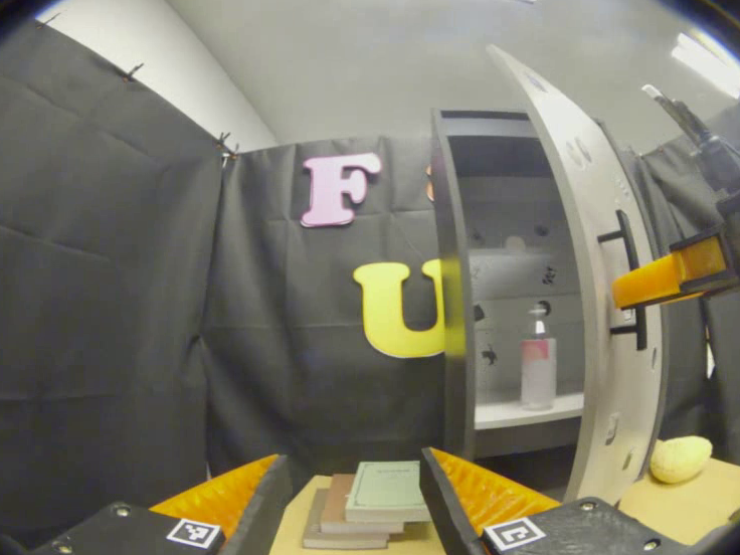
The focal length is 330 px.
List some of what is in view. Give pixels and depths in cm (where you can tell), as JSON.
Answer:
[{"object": "cabinet", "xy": [458, 293]}, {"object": "bottle", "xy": [538, 365], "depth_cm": 50.0}]

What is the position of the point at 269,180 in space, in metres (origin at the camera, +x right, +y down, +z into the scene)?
(-0.413, -0.467, 1.247)

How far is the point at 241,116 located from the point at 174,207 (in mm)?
1886

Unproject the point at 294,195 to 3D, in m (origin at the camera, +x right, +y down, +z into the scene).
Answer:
(-0.292, -0.366, 1.192)

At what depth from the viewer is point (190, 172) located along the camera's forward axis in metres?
1.082

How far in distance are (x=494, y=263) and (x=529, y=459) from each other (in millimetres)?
577

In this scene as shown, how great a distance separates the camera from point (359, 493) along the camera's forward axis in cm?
52.9

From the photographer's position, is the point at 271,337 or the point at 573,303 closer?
the point at 573,303

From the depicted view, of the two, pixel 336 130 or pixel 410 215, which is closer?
pixel 410 215

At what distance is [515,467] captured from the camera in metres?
0.559

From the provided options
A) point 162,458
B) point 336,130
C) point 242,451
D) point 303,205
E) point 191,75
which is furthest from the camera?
point 336,130

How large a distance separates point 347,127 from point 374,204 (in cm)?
225.2

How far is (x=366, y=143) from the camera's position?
1288 millimetres

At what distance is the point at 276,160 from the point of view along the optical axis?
4.250 ft

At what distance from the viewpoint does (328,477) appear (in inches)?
32.06

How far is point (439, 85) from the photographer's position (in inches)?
87.58

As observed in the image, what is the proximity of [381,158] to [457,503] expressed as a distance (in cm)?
132.1

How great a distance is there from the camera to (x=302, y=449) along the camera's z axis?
34.20 inches
